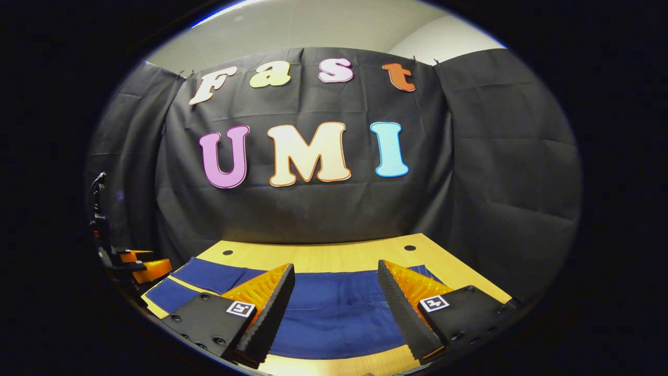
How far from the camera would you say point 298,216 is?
774 millimetres

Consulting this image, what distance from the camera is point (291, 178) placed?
0.742 meters

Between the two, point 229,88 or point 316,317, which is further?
point 229,88

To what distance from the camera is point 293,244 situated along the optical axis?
2.635ft

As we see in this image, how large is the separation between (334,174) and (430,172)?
1.767 ft

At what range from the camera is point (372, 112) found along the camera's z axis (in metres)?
0.750

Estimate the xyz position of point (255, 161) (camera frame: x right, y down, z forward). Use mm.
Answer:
(-366, -166, 712)

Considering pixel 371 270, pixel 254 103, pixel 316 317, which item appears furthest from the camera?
pixel 254 103

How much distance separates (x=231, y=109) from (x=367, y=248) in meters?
1.047

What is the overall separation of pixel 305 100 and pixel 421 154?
67.7 centimetres

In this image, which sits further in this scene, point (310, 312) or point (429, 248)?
point (429, 248)

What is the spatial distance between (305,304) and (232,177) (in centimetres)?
69.1

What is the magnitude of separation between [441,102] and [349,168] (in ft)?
2.658

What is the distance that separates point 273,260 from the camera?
0.640 meters

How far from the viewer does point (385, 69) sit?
2.368 feet

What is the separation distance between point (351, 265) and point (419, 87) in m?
1.167

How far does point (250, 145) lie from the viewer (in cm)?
69.6

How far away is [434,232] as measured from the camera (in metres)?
0.866

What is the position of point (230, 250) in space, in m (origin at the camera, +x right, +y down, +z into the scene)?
(-0.533, 0.338, 0.698)

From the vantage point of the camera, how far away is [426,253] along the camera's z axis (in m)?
0.604

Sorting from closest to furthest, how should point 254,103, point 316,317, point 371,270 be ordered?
point 316,317, point 371,270, point 254,103

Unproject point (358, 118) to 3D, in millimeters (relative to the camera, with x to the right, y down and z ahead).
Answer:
(119, -410, 748)

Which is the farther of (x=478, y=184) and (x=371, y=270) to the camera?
(x=478, y=184)
